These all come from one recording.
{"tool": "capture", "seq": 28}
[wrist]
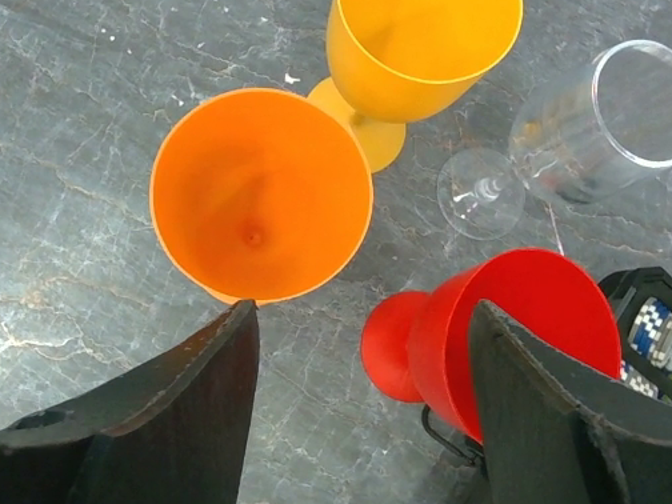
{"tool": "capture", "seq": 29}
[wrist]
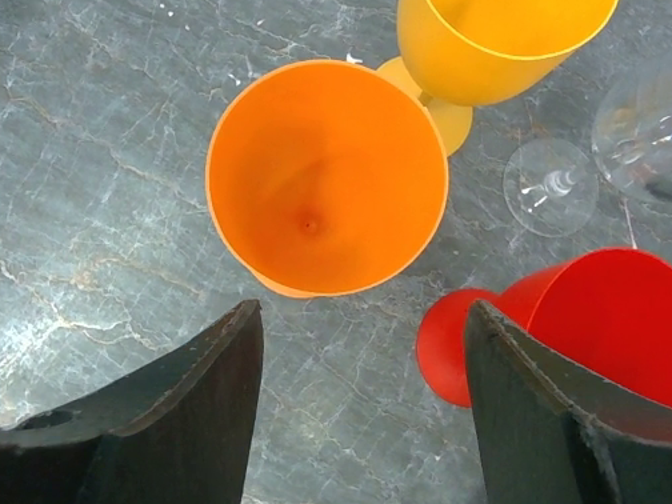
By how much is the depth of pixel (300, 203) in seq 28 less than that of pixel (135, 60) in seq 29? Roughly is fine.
0.07 meters.
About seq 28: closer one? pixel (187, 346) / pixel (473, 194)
Pixel (187, 346).
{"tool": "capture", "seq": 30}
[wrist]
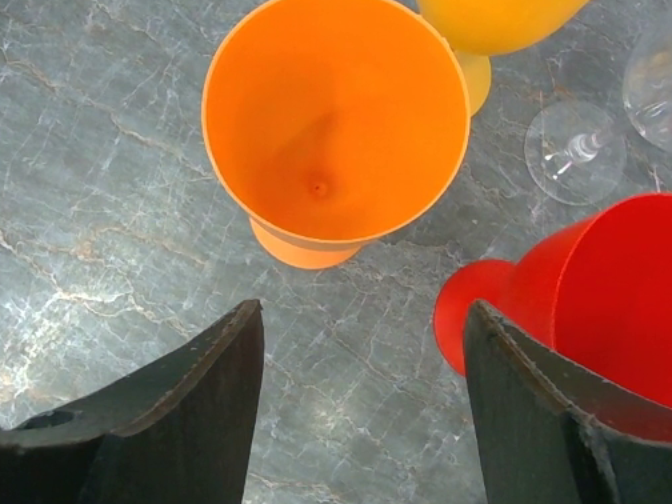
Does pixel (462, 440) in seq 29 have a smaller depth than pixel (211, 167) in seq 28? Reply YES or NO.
NO.
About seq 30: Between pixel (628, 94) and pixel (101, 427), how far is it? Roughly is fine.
0.26 meters.
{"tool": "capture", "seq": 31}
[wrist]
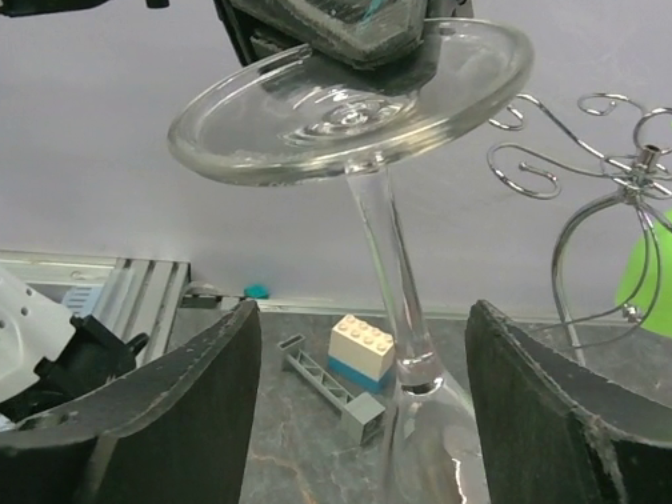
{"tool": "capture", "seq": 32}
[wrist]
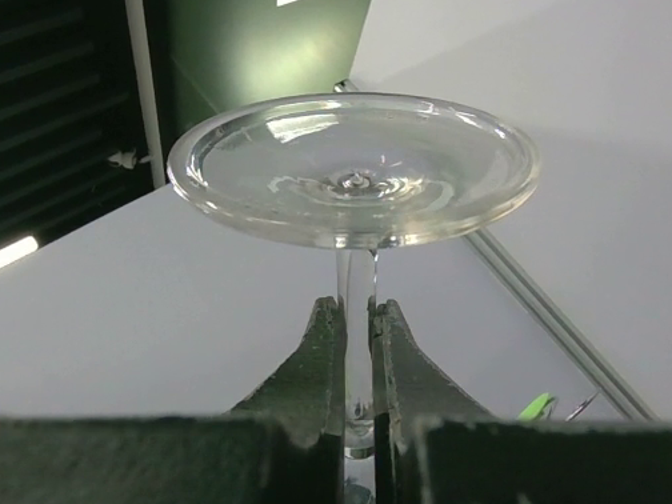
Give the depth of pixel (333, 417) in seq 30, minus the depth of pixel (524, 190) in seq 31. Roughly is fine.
-0.39 meters.
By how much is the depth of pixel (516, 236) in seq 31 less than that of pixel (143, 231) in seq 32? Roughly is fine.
0.12 meters.
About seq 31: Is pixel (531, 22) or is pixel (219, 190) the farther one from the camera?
Pixel (219, 190).
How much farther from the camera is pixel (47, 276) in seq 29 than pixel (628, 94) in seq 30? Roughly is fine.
0.09 meters.
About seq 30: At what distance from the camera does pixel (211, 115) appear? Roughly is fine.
0.18 meters.
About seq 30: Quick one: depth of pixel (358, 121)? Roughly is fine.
0.25 meters.
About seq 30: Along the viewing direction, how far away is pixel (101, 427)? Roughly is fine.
0.07 meters.
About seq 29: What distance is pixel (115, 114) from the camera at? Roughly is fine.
0.36 meters.
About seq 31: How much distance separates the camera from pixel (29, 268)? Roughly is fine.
0.72 meters.
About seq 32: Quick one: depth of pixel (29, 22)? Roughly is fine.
1.89 meters.
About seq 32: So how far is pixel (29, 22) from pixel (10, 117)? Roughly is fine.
0.38 meters.
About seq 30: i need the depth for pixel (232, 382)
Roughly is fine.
0.12 meters.
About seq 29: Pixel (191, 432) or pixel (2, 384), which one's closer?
Pixel (191, 432).
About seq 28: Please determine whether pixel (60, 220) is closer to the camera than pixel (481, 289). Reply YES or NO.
NO.
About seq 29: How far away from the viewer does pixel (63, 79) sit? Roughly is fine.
0.36 meters.
